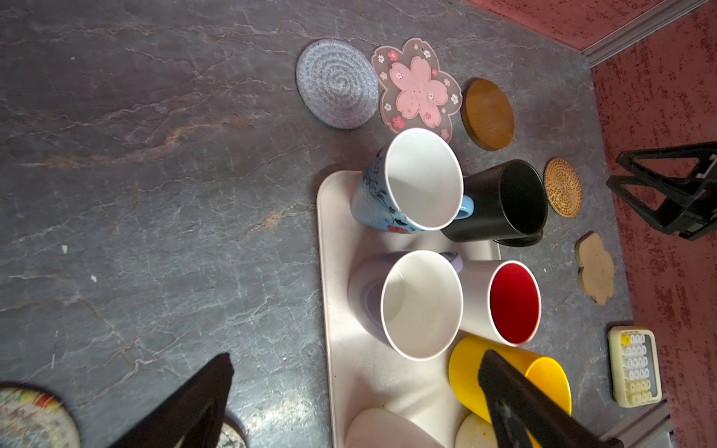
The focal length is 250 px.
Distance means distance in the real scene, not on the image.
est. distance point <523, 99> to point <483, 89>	12.0cm
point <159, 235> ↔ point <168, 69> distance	14.8cm
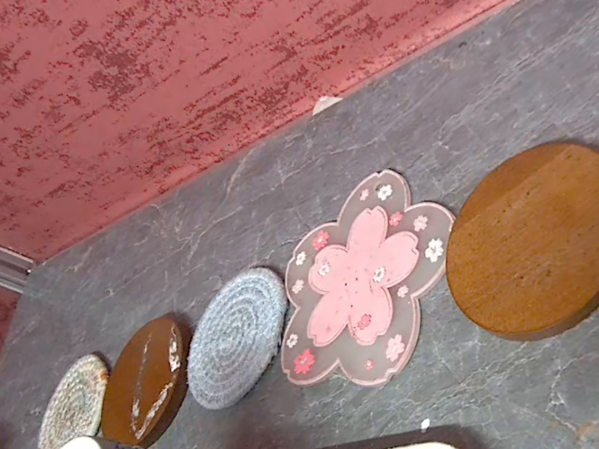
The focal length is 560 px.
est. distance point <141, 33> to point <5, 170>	29.6cm
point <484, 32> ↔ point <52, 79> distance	39.8cm
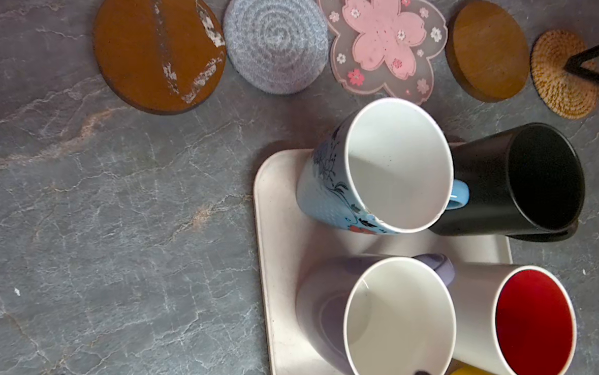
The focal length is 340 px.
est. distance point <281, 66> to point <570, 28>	41.5cm
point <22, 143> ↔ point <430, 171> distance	29.9cm
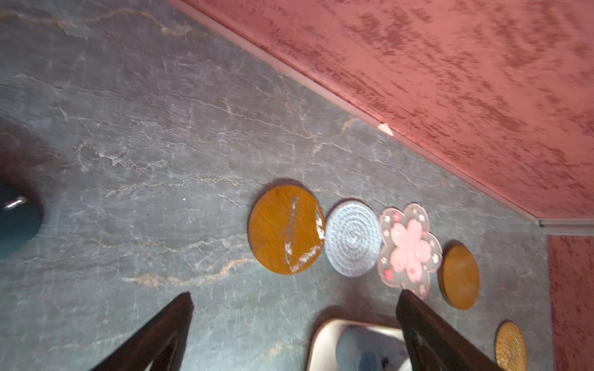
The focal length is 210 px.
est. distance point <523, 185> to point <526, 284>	22.9cm
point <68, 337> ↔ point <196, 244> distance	12.5cm
